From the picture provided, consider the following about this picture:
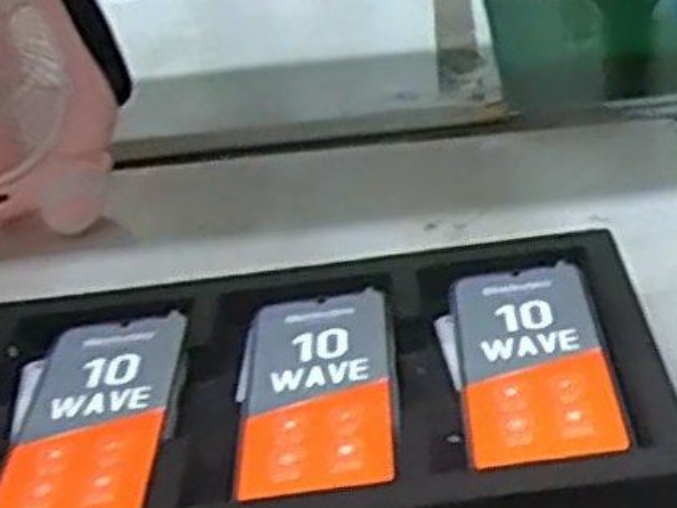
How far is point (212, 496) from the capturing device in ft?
1.644

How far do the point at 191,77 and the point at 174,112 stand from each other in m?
0.053

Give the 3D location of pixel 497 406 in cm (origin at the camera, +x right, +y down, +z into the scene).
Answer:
(7.9, 7.6, 51.9)

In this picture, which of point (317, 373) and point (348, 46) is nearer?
point (317, 373)

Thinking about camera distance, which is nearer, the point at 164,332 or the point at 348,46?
the point at 164,332

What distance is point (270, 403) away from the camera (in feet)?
1.846

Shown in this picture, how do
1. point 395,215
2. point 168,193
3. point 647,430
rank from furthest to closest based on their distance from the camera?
point 168,193 > point 395,215 > point 647,430

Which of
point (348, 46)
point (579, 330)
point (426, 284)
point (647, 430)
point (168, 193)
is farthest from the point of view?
point (348, 46)

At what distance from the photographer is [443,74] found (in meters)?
1.073

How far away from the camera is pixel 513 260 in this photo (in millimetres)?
624

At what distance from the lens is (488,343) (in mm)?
567

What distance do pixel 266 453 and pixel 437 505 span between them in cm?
10.1

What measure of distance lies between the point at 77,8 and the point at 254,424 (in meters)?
0.383

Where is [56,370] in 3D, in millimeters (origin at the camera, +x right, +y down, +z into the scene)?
(-153, 66, 617)

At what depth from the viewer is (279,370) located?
0.580 m

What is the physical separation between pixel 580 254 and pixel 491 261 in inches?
2.11

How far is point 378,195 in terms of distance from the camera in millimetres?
857

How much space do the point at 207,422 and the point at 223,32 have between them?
78.4 cm

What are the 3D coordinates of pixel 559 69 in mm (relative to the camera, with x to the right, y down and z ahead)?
(310, -258, 1469)

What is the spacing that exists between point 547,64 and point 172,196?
2.366 ft

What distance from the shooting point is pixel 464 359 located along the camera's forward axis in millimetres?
559

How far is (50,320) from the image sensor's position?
2.131 feet
